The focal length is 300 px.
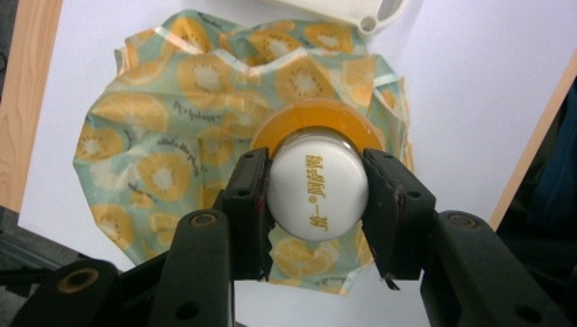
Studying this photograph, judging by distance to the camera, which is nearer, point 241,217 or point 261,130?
point 241,217

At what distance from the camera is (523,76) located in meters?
0.27

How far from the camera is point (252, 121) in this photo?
24.8cm

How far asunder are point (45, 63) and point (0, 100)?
0.269 feet

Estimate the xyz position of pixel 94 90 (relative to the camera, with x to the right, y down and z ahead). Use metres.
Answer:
(-0.217, -0.082, 0.327)

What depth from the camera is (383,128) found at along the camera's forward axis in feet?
0.84

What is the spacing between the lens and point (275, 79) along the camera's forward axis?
0.23m

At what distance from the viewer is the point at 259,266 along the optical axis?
0.265 ft

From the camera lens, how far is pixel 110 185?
0.24 m

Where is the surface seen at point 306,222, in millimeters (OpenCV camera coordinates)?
(6, 19, 94)

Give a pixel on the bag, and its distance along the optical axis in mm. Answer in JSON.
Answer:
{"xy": [163, 136], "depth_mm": 246}

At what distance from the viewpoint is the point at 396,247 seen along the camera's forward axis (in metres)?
0.08

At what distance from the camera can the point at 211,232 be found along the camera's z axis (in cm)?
6.9

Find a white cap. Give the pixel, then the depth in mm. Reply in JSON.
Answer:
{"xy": [317, 185], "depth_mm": 92}

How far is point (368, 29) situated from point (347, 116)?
0.575ft

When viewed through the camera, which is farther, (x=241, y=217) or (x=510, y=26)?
(x=510, y=26)

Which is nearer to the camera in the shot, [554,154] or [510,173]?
[510,173]

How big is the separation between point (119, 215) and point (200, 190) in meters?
0.07

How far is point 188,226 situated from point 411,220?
5.6cm
